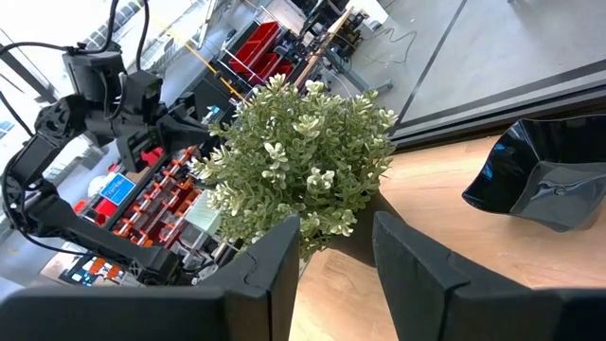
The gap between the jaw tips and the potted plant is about fourteen centimetres.
